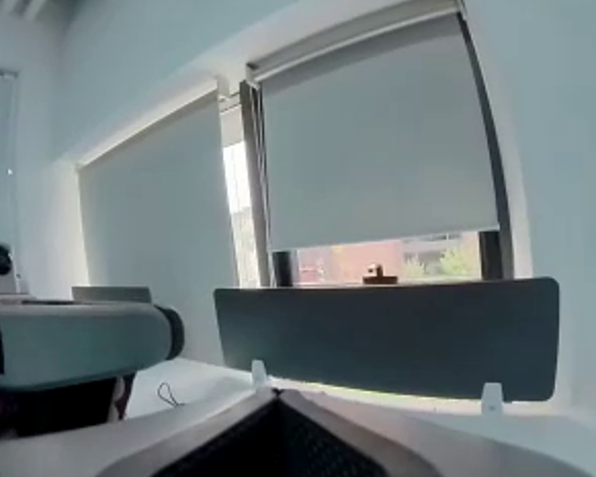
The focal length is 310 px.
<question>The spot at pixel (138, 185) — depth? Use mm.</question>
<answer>1381 millimeters.</answer>
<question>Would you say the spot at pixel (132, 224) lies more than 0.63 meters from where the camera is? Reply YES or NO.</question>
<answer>YES.</answer>
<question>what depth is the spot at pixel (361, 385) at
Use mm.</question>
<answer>651 millimeters.</answer>
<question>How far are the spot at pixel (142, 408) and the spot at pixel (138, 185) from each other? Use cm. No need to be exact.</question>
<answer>107 centimeters.</answer>
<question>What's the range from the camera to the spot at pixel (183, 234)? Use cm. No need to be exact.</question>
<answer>123 centimeters.</answer>
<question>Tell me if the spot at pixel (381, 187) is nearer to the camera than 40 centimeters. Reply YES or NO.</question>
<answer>NO.</answer>
